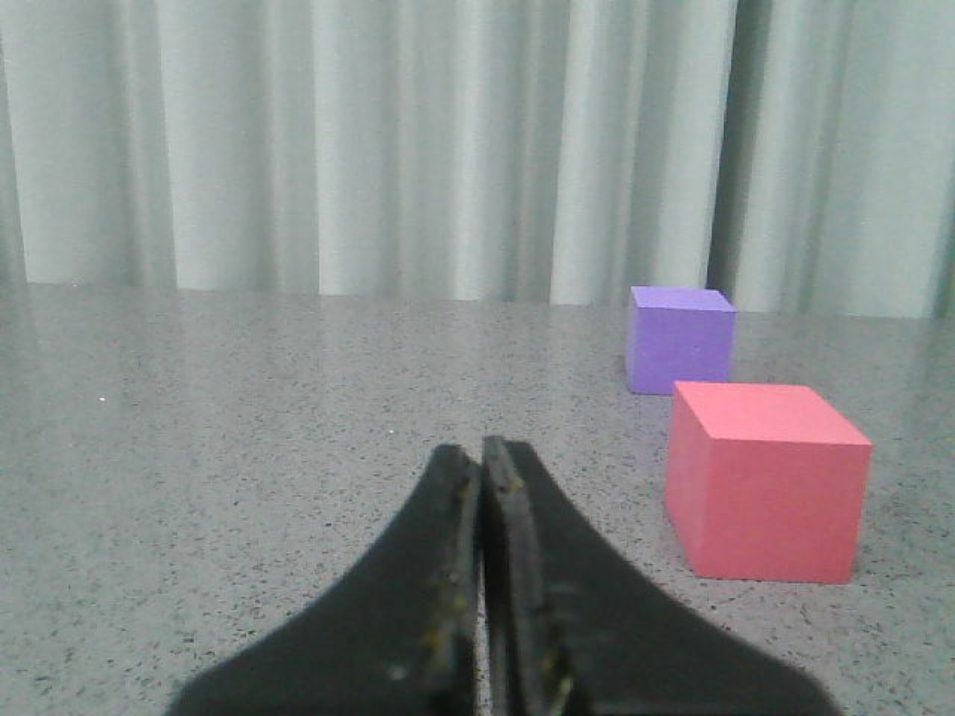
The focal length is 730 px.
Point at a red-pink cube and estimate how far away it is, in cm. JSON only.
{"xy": [764, 478], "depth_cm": 27.9}
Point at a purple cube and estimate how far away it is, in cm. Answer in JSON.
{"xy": [682, 337], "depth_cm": 47.0}
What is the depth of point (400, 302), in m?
0.710
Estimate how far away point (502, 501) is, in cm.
9.8
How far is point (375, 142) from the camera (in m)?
0.705
